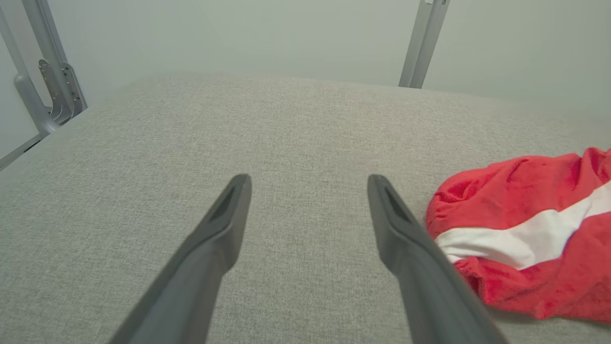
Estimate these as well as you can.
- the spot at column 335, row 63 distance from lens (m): 0.775
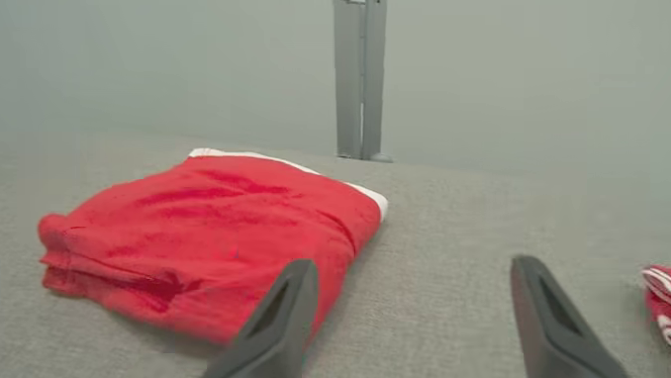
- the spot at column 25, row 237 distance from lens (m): 0.355
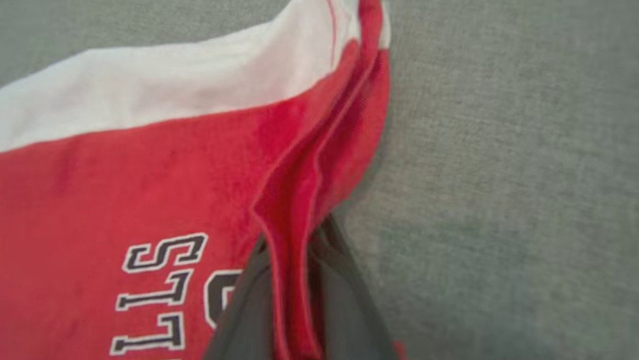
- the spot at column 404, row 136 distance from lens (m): 0.108
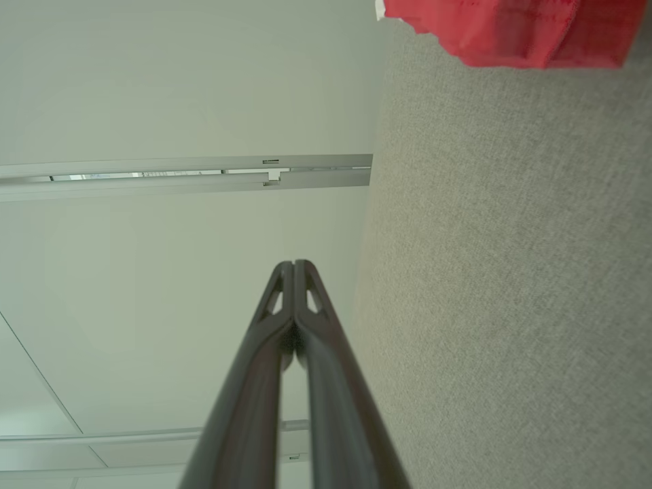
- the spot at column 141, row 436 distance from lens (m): 1.174
